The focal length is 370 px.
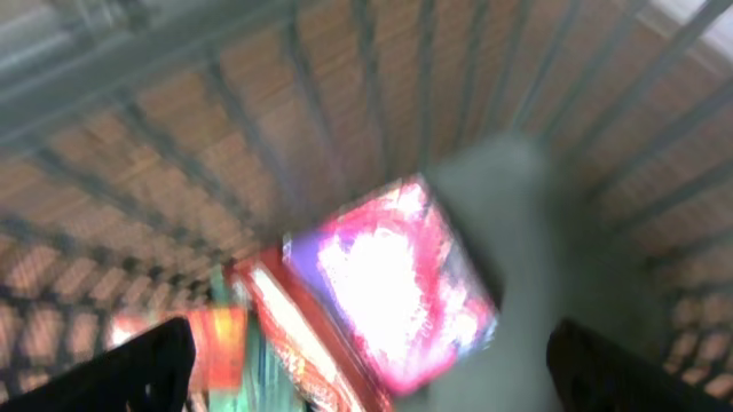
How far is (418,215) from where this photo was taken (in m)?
0.30

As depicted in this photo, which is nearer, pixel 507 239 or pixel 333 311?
pixel 333 311

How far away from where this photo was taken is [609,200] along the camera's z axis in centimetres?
30.8

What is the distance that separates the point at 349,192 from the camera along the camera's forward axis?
30.2 centimetres

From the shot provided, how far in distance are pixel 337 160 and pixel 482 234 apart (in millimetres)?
153

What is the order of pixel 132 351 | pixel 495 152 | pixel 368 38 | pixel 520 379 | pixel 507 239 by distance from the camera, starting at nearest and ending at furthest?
pixel 132 351 → pixel 368 38 → pixel 520 379 → pixel 507 239 → pixel 495 152

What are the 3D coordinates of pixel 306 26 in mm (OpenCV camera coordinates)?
(-27, -77, 158)

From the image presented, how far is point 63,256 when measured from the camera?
7.34 inches

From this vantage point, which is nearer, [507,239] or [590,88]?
[590,88]

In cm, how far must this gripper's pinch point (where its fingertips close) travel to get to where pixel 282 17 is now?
12.7

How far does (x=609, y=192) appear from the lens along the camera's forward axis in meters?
0.30

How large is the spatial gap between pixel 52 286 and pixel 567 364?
244 mm

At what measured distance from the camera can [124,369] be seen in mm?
70

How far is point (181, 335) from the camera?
0.298 ft

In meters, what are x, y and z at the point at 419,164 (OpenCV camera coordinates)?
(0.045, -0.038, 0.329)

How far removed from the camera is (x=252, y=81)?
16.6cm

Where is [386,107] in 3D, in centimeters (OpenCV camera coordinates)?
(1.1, -6.4, 23.7)

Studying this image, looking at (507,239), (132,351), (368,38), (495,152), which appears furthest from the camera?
(495,152)

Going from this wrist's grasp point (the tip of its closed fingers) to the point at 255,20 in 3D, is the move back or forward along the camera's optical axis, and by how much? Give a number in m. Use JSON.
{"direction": "forward", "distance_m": 0.049}

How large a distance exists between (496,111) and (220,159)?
0.24 metres

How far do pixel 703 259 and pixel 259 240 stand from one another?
315 millimetres

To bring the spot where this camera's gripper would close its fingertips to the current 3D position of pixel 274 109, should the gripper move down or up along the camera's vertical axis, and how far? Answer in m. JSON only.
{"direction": "up", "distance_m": 0.083}

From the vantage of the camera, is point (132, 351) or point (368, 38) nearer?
point (132, 351)

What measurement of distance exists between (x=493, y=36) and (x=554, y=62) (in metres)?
0.07

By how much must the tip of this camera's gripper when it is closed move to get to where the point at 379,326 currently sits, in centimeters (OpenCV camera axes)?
(0.9, 5.4, 17.7)

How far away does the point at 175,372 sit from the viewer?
0.287 feet

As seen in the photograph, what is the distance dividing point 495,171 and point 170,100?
0.28 m
